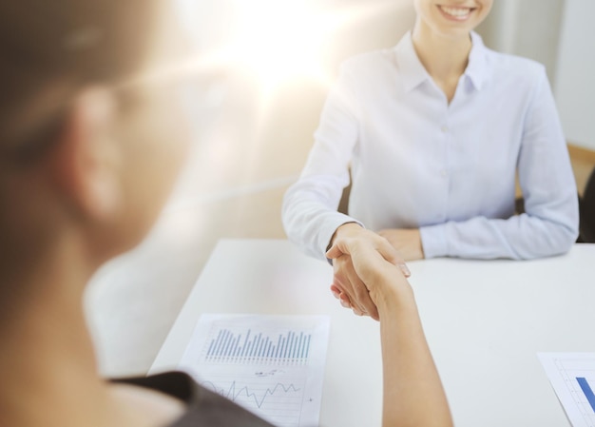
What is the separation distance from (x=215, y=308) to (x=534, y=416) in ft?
1.40

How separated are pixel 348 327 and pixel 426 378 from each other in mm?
281

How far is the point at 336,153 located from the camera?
33.1 inches

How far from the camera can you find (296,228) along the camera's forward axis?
77 centimetres

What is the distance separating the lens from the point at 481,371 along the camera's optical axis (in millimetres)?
580

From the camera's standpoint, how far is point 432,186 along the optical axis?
2.83ft

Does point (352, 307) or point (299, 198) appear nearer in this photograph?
point (352, 307)

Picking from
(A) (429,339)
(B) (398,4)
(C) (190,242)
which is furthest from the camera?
(C) (190,242)

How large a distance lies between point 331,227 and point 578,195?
1.55ft

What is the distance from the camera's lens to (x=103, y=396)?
0.84ft

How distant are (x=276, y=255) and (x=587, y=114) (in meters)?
0.61

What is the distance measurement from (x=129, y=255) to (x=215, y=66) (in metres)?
0.17

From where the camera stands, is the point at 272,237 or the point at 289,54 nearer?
the point at 289,54

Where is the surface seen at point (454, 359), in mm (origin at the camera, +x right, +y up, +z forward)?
(188, -175, 596)

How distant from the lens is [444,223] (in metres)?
0.84

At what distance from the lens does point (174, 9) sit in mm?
203

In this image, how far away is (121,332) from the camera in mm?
474

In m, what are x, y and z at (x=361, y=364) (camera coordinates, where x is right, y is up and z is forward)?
(0.08, -0.18, 0.60)

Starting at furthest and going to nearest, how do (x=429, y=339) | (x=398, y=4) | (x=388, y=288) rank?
(x=398, y=4)
(x=429, y=339)
(x=388, y=288)

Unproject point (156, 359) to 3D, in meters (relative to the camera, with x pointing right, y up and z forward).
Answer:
(-0.18, -0.19, 0.64)

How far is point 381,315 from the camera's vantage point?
489 millimetres

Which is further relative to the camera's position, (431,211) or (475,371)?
(431,211)

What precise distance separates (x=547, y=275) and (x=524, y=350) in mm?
182
